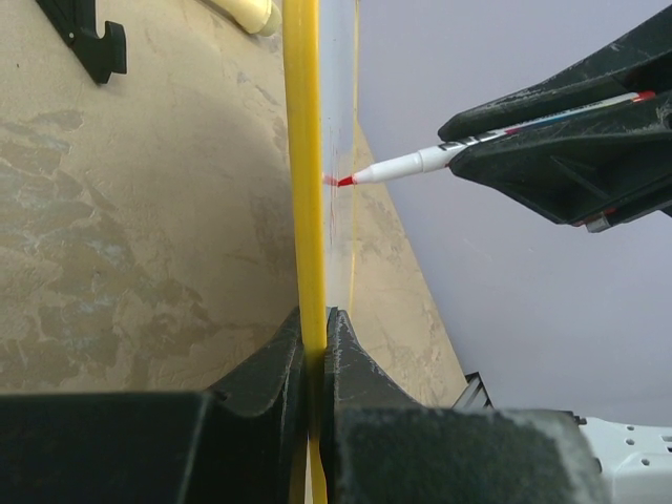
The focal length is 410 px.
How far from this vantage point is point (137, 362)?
0.23m

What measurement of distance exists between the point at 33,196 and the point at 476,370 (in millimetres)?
665

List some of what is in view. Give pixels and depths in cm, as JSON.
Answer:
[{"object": "marker", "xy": [420, 162], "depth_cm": 16.8}, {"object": "whiteboard", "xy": [301, 158], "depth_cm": 8.3}]

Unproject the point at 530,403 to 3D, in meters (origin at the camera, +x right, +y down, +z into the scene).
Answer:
(0.306, 0.241, 0.660)

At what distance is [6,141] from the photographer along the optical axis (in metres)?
0.22

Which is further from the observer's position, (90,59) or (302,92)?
(90,59)

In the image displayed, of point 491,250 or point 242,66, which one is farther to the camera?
point 491,250

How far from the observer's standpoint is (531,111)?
164mm

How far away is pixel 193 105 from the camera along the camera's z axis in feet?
1.19

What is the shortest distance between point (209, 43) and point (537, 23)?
1.683 feet

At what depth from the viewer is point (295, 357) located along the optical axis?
0.340 ft

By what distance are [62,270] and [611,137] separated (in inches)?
10.31

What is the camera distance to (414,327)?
1.892ft

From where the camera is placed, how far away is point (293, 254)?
0.40 m

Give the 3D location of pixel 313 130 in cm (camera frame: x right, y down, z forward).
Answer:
(-0.6, -2.4, 8.0)

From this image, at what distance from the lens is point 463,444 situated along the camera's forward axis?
0.105ft

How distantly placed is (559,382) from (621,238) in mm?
239

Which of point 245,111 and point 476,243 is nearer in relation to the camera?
point 245,111
